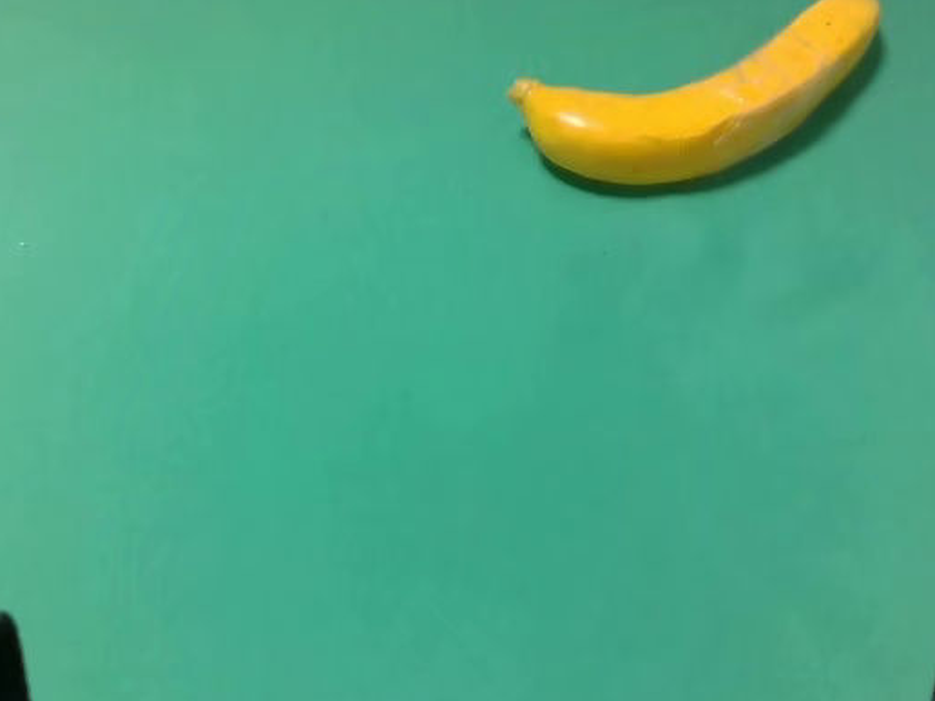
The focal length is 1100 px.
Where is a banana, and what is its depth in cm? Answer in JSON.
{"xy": [689, 131], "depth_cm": 44.9}
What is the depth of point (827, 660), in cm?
36.2
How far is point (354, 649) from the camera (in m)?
0.364
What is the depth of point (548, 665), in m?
0.361
